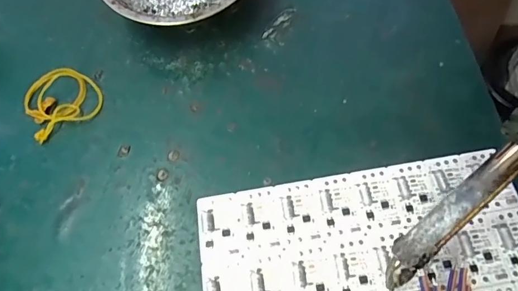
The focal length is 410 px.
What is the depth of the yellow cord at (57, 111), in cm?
30.5
